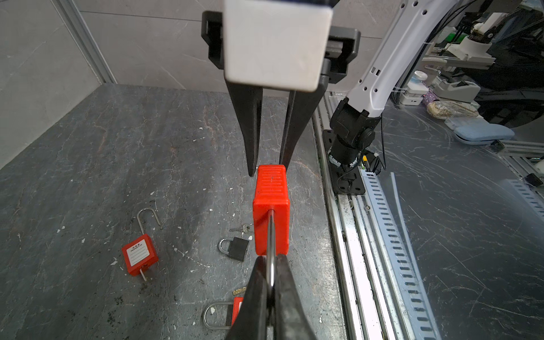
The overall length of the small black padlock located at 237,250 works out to 5.4 centimeters.
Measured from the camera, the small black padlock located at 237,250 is 32.7 centimeters away.
